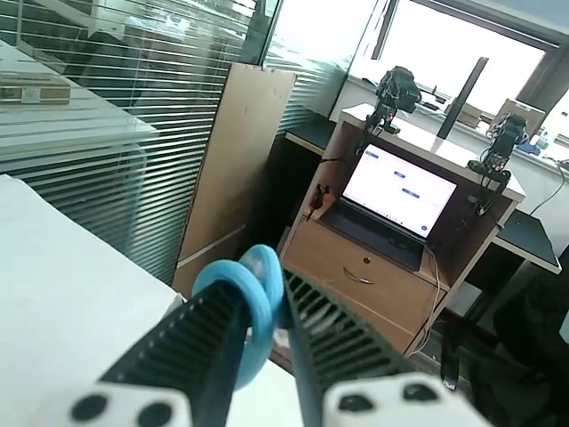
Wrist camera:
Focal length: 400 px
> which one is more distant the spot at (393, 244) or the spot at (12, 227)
Between the spot at (393, 244) and the spot at (12, 227), the more distant from the lens is the spot at (393, 244).
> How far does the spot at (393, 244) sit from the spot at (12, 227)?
The distance separating the spot at (12, 227) and the spot at (393, 244) is roughly 103.9 centimetres.
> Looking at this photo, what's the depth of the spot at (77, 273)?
The spot at (77, 273) appears at a camera distance of 57.6 centimetres.
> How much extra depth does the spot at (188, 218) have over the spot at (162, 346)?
The range offset of the spot at (188, 218) beyond the spot at (162, 346) is 122.9 centimetres.
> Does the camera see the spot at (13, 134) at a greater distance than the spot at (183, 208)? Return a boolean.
False
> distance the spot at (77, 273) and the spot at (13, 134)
The straight-line distance between the spot at (77, 273) and the spot at (13, 134) is 35.3 centimetres.
